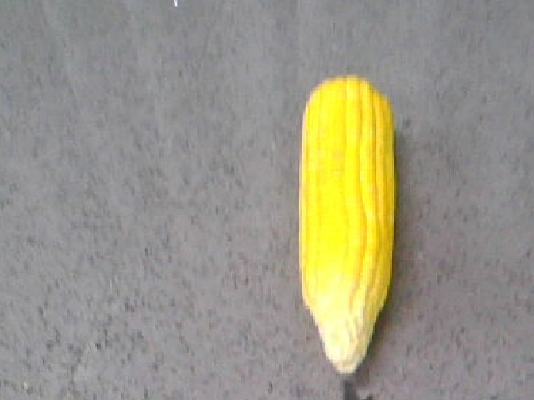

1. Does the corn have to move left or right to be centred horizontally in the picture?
left
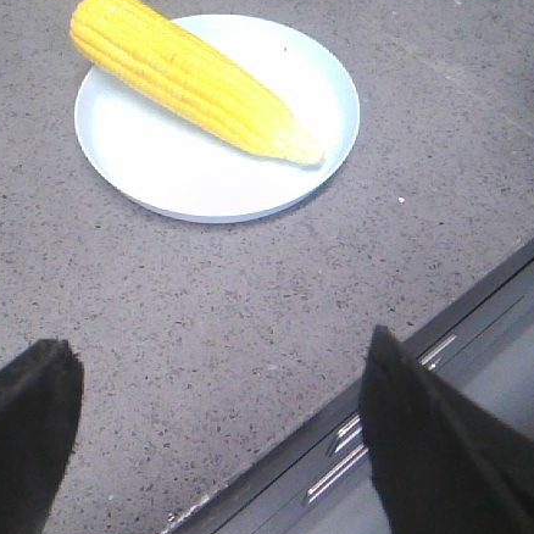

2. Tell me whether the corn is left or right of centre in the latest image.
left
